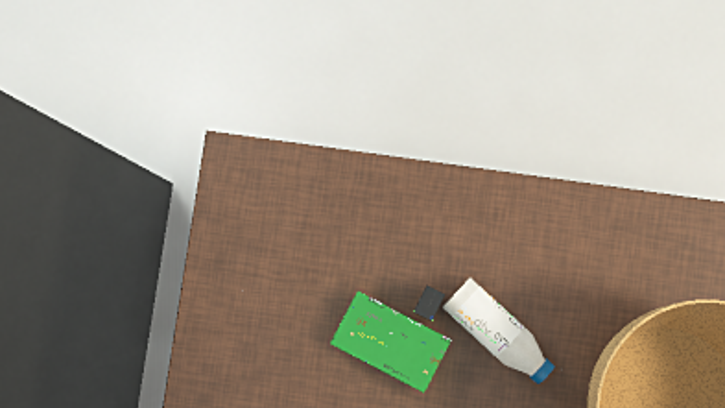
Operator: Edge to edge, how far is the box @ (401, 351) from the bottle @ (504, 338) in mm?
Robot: 21 mm
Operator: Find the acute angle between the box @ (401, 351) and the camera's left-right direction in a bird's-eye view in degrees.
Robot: 28 degrees
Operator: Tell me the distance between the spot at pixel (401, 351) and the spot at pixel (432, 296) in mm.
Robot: 79 mm
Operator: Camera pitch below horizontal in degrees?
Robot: 82 degrees
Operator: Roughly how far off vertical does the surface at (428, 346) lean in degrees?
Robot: 90 degrees
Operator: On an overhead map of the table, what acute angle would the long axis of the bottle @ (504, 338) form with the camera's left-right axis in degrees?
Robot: 43 degrees
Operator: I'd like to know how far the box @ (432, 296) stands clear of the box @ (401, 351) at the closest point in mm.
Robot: 8 mm
